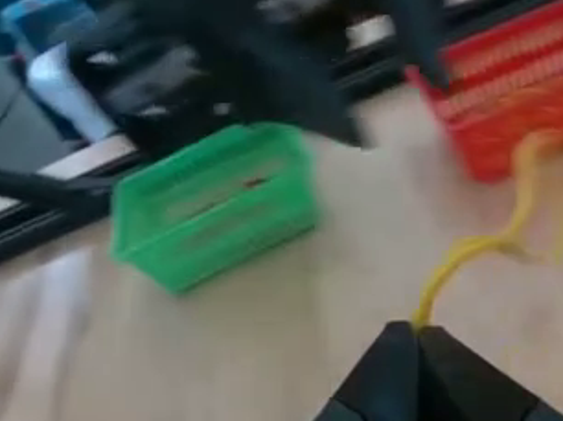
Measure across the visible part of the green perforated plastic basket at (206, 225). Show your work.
True size: about 15.0 cm
Edge pixels: (113, 254), (308, 158)
Apparent size = sqrt((308 - 113)^2 + (254 - 158)^2) = 217 px
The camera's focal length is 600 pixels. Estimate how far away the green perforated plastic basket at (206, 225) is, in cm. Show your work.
Distance from the camera = focal length * true size / apparent size = 600 * 15.0 / 217 = 41.5 cm
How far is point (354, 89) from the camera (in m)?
0.561
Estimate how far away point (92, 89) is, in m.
0.220
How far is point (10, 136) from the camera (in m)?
3.210
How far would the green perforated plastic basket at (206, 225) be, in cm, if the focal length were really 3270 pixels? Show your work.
Distance from the camera = focal length * true size / apparent size = 3270 * 15.0 / 217 = 226.0 cm
